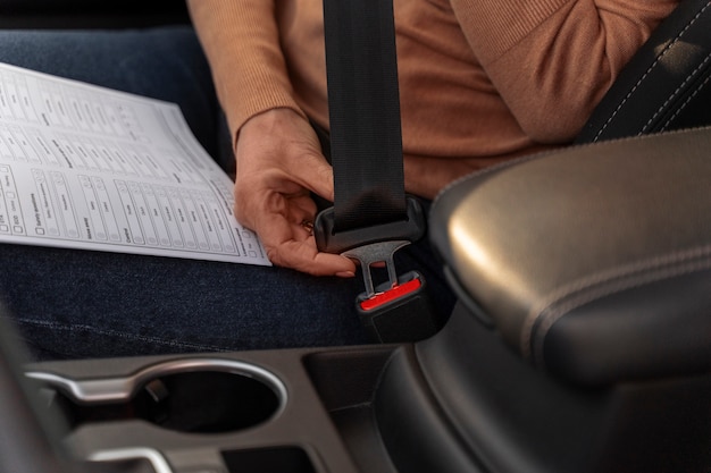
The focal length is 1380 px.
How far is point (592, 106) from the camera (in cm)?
92.0
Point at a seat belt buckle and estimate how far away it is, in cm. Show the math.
Location: (394, 294)
Endpoints: (332, 209), (416, 340)
Span in the image = √((416 − 332)² + (340 − 209)²) = 156 px
Actual span ≈ 10.1 cm
Distance = focal length × actual span / span in the image = 1380 × 10.1 / 156 = 89.3 cm
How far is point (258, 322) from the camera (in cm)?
89.3
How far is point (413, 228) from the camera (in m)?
0.895
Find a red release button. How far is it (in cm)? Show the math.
Location: (391, 295)
Endpoints: (360, 307), (420, 281)
Span in the image = √((420 − 360)² + (307 − 281)²) = 65 px
Actual span ≈ 4.2 cm
Distance = focal length × actual span / span in the image = 1380 × 4.2 / 65 = 89.2 cm
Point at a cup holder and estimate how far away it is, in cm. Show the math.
Location: (173, 397)
Endpoints: (30, 377), (284, 395)
Span in the image = √((284 − 30)² + (395 − 377)²) = 255 px
Actual span ≈ 15.2 cm
Distance = focal length × actual span / span in the image = 1380 × 15.2 / 255 = 82.3 cm
